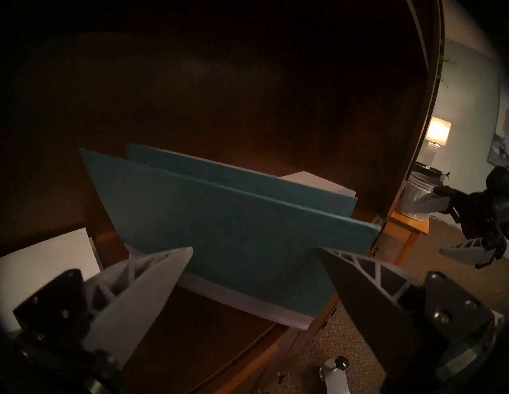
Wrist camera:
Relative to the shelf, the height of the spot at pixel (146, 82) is 24.0 centimeters.
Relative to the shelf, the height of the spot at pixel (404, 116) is 26.7 centimeters.
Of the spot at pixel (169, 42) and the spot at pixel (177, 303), the spot at pixel (169, 42) is higher.
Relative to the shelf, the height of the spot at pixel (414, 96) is 32.1 centimeters.
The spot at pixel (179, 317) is 0.0 centimeters above the shelf.
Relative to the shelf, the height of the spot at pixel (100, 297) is 16.7 centimeters.
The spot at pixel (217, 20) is 35.7 centimeters above the shelf.
